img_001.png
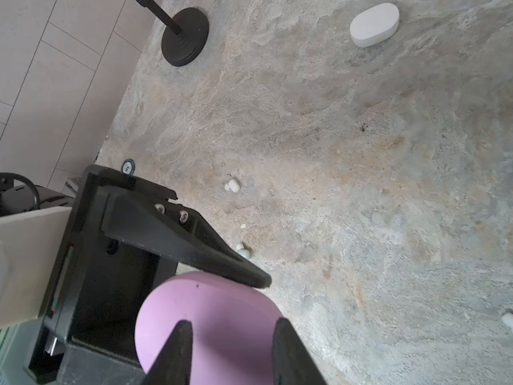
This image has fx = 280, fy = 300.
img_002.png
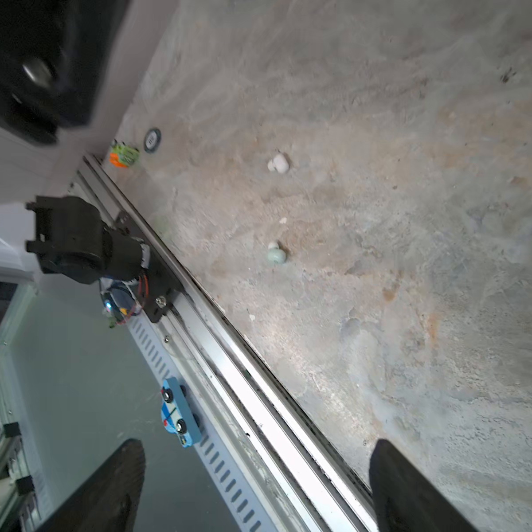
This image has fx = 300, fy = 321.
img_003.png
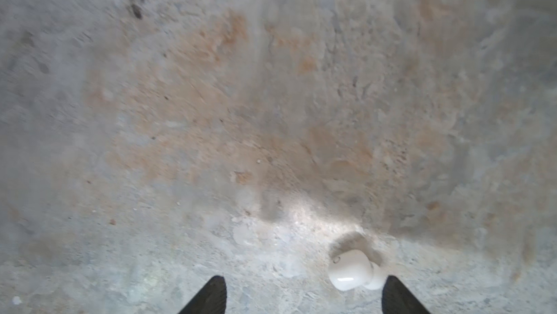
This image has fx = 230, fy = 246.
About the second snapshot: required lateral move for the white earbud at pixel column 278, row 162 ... right
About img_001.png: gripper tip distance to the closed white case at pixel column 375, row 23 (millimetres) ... 414
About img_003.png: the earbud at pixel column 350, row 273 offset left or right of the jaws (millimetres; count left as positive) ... -25
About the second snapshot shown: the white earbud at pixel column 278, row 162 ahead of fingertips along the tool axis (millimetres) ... 312
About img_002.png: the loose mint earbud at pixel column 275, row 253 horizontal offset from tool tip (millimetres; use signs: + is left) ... -24
